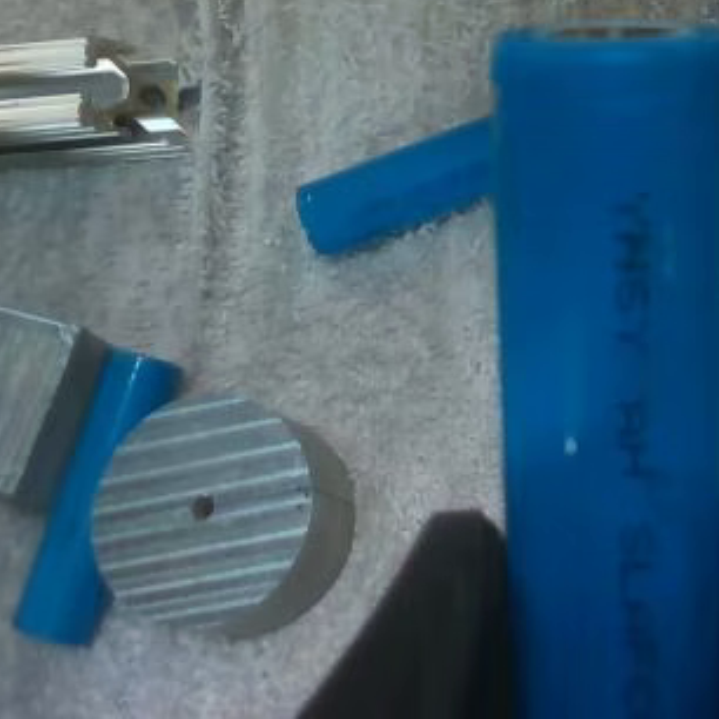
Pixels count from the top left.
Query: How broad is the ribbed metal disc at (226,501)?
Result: Best guess: 5.4 cm.
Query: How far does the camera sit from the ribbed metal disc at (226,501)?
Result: 30.5 cm from the camera.
